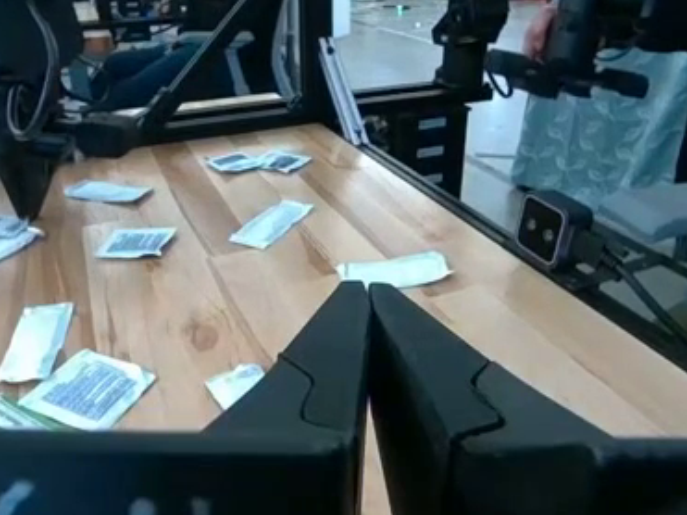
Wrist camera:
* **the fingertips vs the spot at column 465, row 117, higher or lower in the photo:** lower
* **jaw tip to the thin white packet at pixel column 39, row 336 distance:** 0.35 meters
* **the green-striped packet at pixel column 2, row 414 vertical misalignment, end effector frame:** down by 0.16 meters
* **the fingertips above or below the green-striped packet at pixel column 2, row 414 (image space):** above
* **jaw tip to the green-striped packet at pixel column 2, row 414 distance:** 0.30 meters
